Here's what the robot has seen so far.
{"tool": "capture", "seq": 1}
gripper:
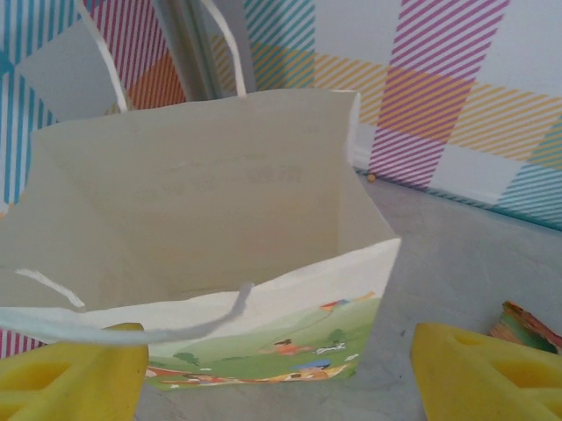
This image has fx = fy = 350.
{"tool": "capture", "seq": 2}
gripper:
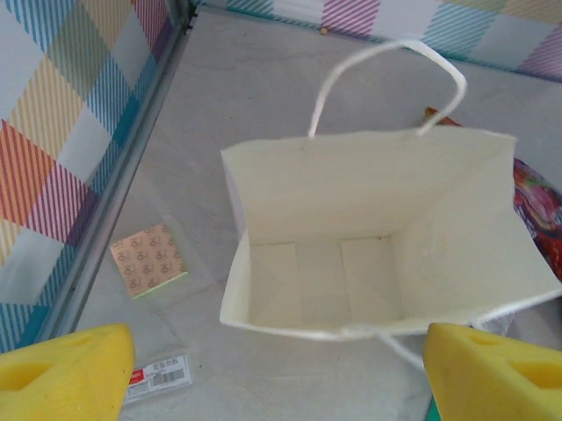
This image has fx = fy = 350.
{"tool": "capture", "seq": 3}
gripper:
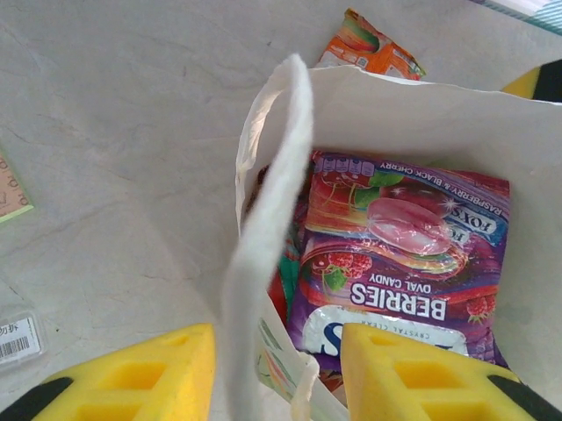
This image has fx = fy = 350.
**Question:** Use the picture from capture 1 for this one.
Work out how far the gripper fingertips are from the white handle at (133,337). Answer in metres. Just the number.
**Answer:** 0.04

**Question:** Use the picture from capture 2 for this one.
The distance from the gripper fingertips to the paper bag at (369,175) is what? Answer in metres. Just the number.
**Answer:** 0.22

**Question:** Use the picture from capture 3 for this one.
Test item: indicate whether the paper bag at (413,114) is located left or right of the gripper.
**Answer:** right

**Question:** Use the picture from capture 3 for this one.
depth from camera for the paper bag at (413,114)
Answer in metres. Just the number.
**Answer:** 0.19

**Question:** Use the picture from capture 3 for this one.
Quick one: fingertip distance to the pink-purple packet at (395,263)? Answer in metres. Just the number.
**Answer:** 0.13

